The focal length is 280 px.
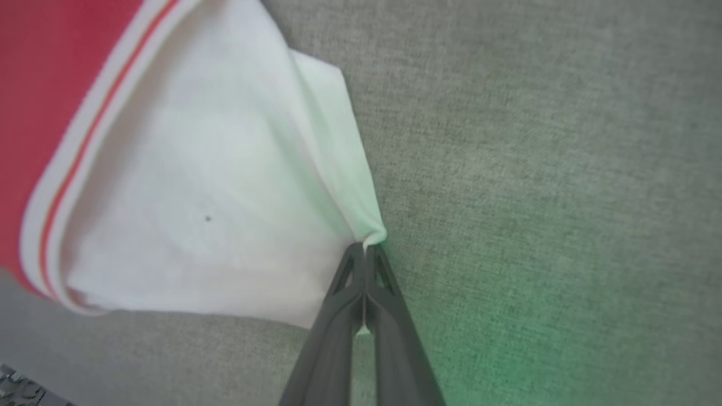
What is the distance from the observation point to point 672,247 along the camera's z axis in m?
0.08
